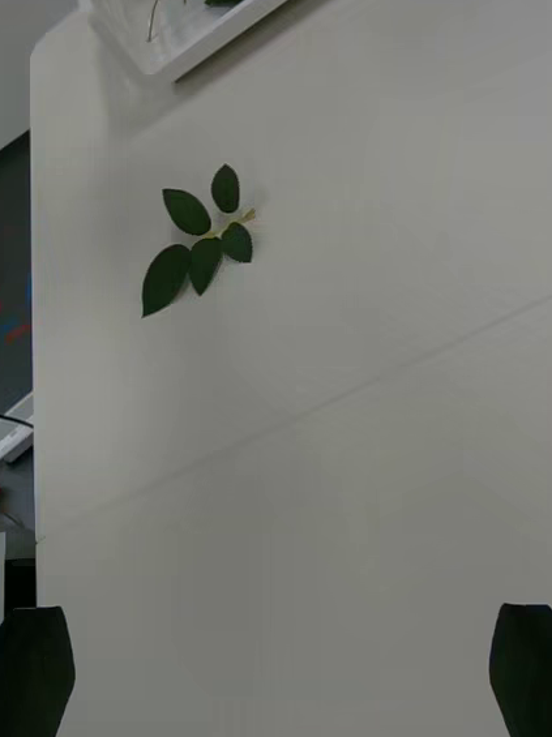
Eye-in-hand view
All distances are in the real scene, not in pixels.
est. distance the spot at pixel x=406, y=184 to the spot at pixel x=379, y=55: 7 in
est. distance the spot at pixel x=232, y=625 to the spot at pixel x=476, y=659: 6 in
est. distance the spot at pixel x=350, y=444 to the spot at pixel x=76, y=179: 20 in
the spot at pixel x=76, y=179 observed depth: 25 in
